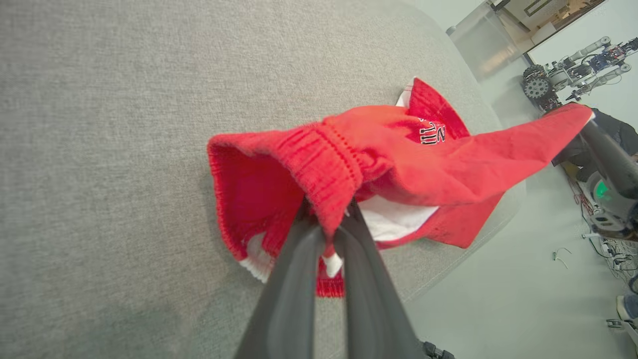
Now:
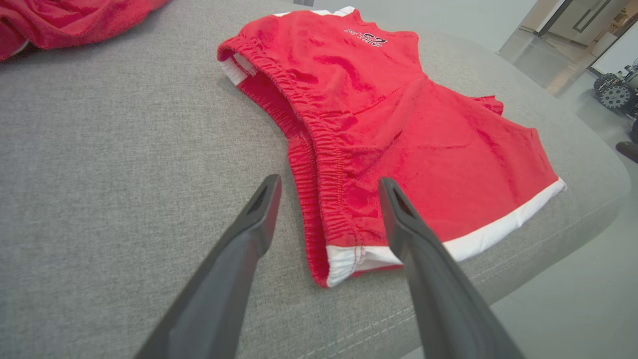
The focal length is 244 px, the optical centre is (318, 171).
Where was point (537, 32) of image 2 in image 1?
[494, 5]
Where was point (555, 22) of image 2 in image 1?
out of view
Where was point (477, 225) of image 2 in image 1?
hidden
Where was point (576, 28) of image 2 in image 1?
[527, 11]
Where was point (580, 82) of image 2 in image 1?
[513, 66]
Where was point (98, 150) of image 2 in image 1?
out of view
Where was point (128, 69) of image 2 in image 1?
out of view
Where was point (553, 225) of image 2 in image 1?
[450, 260]
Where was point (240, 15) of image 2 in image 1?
out of view
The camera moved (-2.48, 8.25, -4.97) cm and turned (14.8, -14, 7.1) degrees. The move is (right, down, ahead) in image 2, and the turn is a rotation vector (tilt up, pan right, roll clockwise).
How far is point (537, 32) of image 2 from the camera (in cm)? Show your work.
Match in image 1: (494, 5)
Lens distortion: too large to triangulate
Estimated depth ≈ 319.2 cm
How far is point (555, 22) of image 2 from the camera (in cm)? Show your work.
Match in image 1: out of view, so can't triangulate
Estimated depth ≈ 312.2 cm
